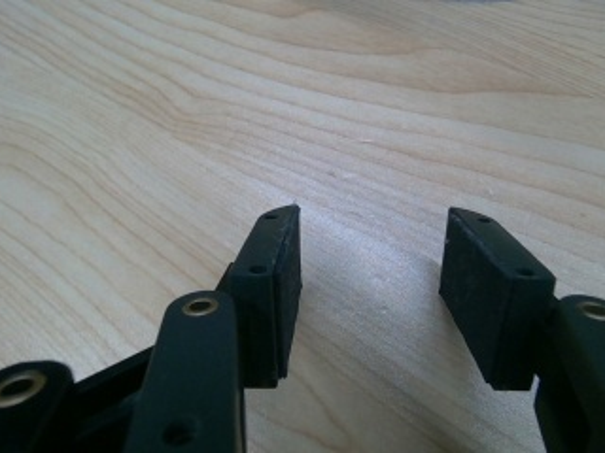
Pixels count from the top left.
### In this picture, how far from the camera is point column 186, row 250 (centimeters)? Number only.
12.3

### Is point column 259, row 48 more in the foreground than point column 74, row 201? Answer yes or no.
No

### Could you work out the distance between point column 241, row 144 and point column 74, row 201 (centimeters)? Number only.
5.5

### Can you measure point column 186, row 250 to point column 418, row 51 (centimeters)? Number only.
11.1

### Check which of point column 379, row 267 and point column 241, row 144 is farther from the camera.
point column 241, row 144

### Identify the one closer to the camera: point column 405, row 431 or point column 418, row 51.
point column 405, row 431

